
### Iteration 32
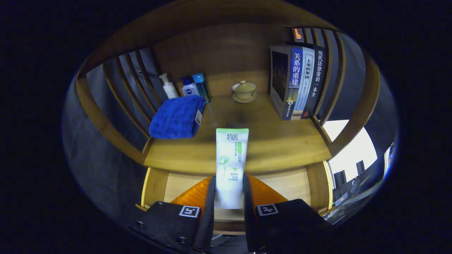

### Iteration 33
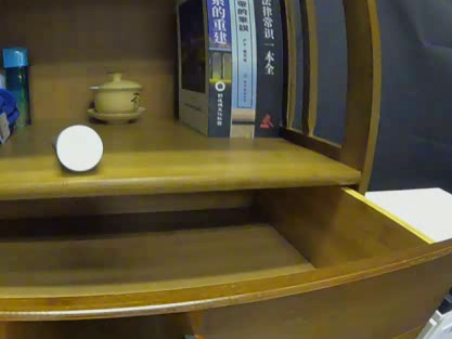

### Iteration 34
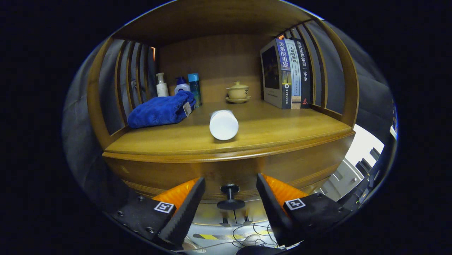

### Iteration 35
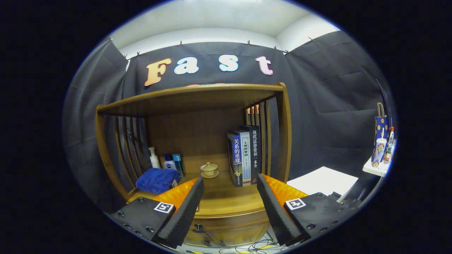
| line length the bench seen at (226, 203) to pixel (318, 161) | 41.8 inches |
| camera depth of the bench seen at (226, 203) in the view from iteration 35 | 12.5 inches |
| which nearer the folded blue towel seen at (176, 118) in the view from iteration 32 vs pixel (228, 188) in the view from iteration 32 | pixel (228, 188) in the view from iteration 32 |
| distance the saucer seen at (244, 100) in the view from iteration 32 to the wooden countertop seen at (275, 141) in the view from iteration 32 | 10.1 inches |
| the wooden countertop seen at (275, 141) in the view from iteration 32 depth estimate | 13.6 inches |
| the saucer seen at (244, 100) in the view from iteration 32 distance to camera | 19.3 inches |
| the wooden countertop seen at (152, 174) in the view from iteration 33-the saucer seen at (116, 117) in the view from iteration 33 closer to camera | the wooden countertop |
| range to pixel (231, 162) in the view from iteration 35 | 18.7 inches |
